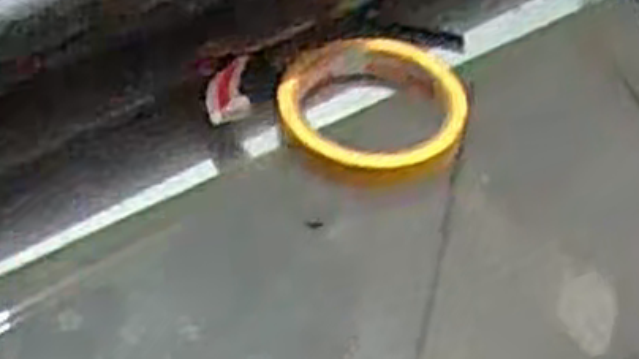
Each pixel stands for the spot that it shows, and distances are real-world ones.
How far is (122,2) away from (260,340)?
6.79 inches

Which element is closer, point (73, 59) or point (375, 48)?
point (73, 59)

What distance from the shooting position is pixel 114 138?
58.7 centimetres

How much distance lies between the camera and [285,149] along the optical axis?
0.603 metres

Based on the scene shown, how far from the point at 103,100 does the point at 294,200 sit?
10.2 cm

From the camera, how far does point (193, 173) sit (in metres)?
0.598

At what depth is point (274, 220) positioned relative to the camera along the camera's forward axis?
1.890 feet

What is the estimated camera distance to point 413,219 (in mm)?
595

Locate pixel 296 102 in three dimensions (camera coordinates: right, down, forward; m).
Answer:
(-0.011, -0.038, 0.609)

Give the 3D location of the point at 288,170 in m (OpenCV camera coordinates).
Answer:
(-0.015, -0.004, 0.594)

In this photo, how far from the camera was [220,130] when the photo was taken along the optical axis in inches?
23.67

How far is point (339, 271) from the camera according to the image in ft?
1.851

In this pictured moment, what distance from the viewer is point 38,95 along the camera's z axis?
1.880 ft

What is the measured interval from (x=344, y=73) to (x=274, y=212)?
0.098 meters

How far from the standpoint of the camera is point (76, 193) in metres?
0.581

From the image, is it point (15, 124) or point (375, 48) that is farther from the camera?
point (375, 48)

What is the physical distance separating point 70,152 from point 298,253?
0.387ft

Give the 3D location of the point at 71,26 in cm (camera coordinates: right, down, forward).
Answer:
(-11.5, -7.1, 57.6)

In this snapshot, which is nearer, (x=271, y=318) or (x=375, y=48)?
(x=271, y=318)

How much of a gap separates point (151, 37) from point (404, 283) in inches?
6.61

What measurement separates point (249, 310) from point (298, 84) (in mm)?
127
